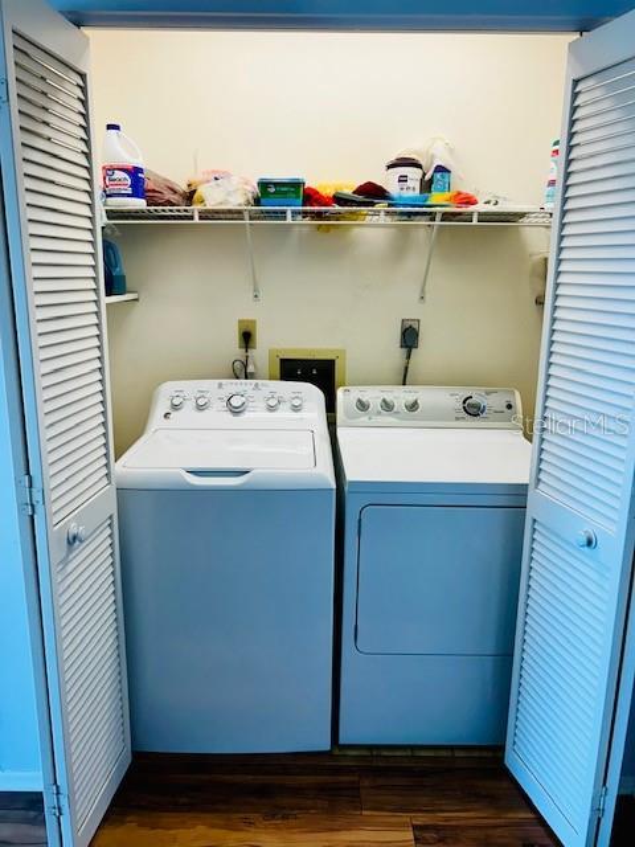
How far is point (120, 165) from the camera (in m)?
1.905
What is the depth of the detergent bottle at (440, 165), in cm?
210.2
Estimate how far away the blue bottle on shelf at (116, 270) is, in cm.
212.5
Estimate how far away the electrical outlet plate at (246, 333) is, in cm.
229.3
